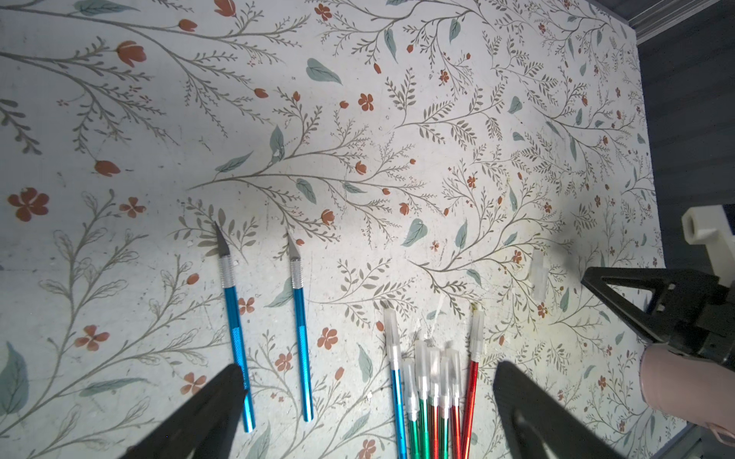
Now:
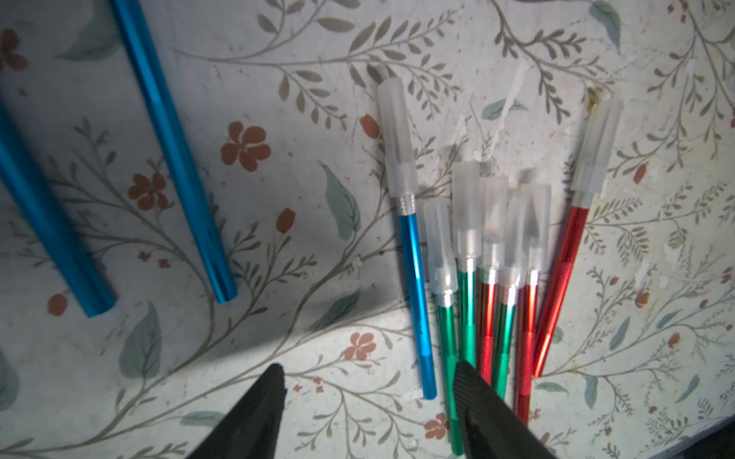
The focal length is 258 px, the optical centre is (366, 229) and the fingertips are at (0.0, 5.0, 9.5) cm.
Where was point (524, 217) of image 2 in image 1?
[448, 367]
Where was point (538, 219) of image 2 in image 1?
[455, 368]
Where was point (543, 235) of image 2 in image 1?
[458, 377]
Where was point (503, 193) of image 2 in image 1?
[438, 354]
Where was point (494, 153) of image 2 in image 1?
[433, 334]
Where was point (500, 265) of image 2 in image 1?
[439, 395]
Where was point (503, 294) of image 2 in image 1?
[442, 411]
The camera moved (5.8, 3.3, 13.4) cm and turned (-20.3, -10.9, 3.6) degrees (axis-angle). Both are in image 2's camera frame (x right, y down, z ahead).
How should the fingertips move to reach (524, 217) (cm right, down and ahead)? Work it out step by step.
Same point in image 1: (448, 367)
Lens distortion: small, but non-square pixels can throw off triangulation
Estimated depth ≈ 11.8 cm
Right of the camera = (x - centre x) × depth / focal length = (524 - 366) × 11.8 / 258 = 7.2 cm
Down from the camera = (y - centre y) × depth / focal length = (217 - 229) × 11.8 / 258 = -0.5 cm
From the fingertips = (right, down, depth) - fingertips = (7.2, -0.5, 11.8) - (0.0, 5.0, 9.5) = (7.2, -5.5, 2.3) cm
Between the fingers? no
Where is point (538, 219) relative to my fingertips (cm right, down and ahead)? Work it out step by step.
Same point in image 1: (455, 368)
Lens distortion: small, but non-square pixels can throw off triangulation
Estimated depth ≈ 12.0 cm
Right of the camera = (x - centre x) × depth / focal length = (538 - 366) × 12.0 / 258 = 8.0 cm
Down from the camera = (y - centre y) × depth / focal length = (219 - 229) × 12.0 / 258 = -0.5 cm
From the fingertips = (right, down, depth) - fingertips = (8.0, -0.5, 12.0) - (0.0, 5.0, 9.5) = (8.0, -5.5, 2.5) cm
Between the fingers? no
